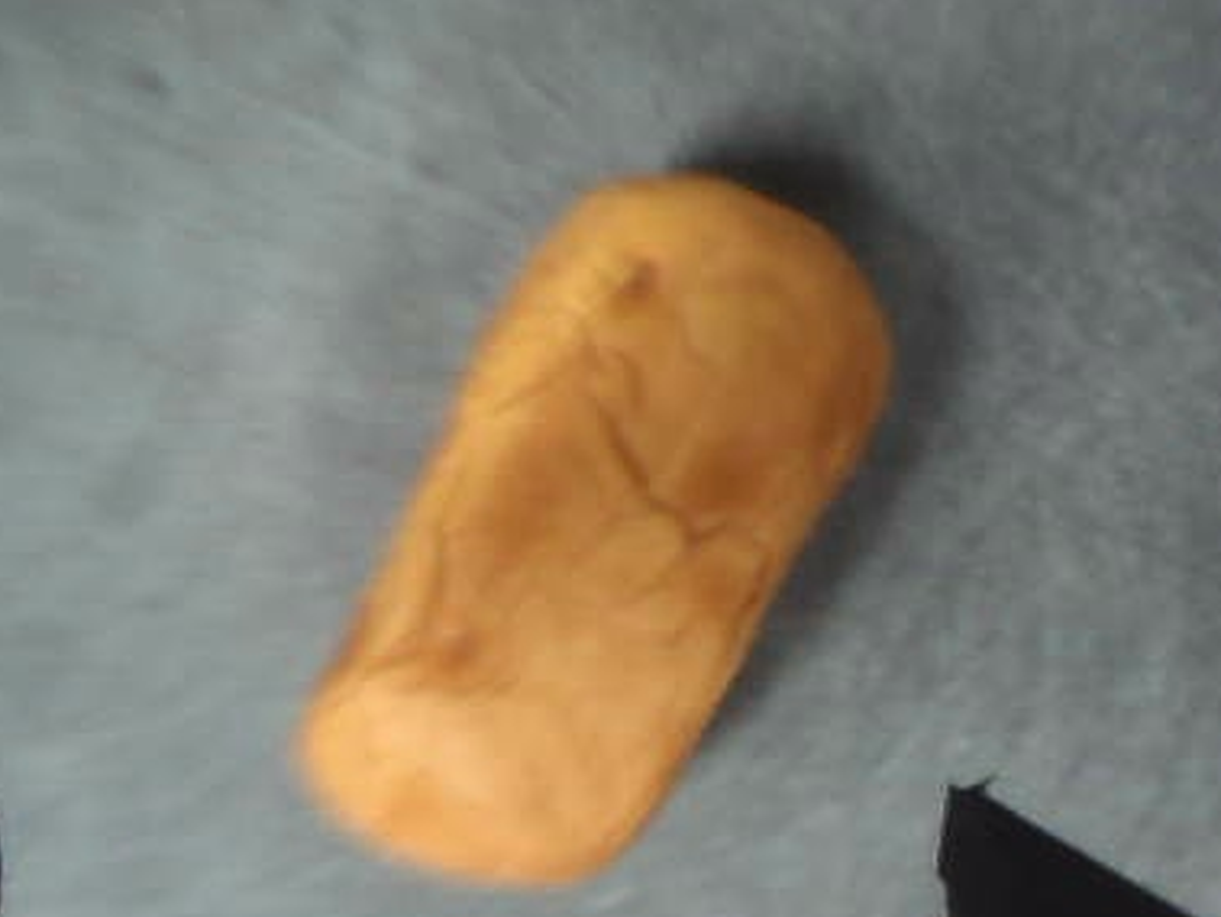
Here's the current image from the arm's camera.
how wide the potato near x=602, y=534 is, in inches? Reply in plain English.
=> Approximately 1.7 inches.
What is the longest dimension of the potato near x=602, y=534, in inches? Reply in plain English.
=> About 3.7 inches.
How far away from the viewer does the potato near x=602, y=534 sit, in inches? Reply in plain English.
=> Close to 6.4 inches.
